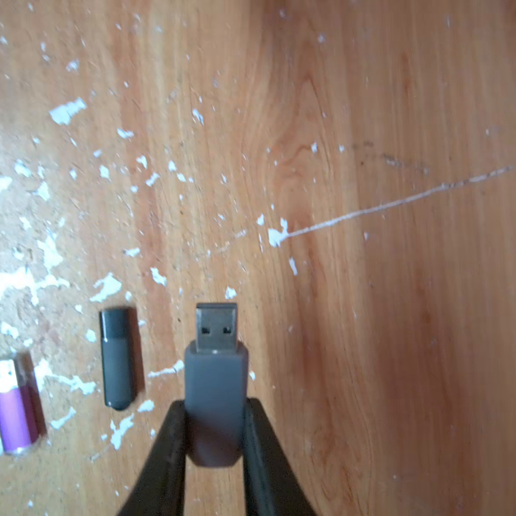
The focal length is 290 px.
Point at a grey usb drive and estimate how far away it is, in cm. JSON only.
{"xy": [214, 353], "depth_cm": 8.4}
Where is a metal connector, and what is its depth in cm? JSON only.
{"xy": [214, 314], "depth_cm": 8.4}
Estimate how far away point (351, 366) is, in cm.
19.2
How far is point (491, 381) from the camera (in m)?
0.206
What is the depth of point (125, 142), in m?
0.171
